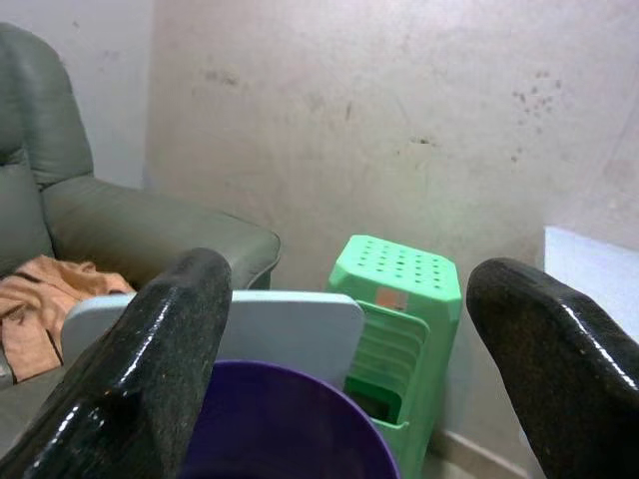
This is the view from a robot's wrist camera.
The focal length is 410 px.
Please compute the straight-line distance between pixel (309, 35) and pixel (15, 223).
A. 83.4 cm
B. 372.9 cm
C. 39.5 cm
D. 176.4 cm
A
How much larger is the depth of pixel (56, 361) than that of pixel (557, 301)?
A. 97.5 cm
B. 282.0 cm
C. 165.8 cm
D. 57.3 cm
D
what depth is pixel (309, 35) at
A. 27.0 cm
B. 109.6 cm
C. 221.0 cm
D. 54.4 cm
B
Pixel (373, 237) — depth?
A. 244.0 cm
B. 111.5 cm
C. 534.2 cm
B
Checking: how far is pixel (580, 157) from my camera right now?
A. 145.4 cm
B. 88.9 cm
B
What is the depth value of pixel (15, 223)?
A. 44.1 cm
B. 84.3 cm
B
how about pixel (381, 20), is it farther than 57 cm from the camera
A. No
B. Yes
B
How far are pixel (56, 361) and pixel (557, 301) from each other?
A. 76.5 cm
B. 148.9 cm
A
